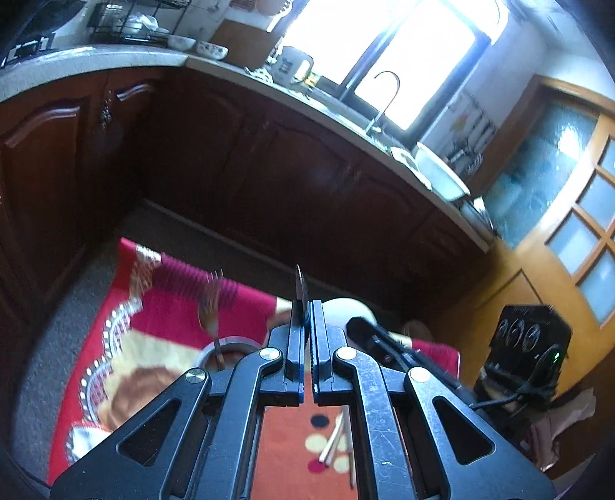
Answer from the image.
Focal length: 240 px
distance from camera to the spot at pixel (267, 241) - 44.3 in
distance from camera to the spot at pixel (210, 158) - 33.9 in
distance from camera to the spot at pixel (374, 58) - 39.3 in
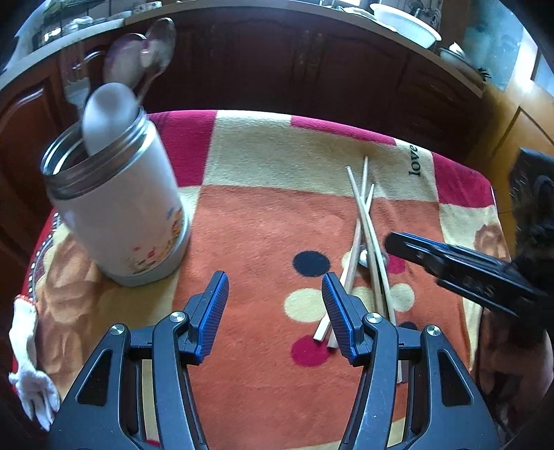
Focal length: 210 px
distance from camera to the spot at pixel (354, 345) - 2.7 in
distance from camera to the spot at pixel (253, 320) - 6.3 in
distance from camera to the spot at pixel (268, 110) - 33.4 in
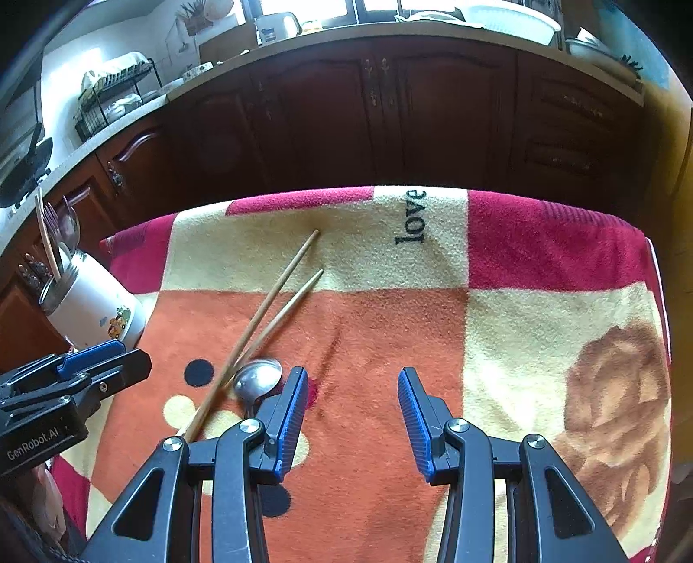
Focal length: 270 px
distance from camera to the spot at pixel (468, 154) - 27.0 in
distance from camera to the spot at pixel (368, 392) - 7.1 in
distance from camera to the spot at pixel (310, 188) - 37.6 in
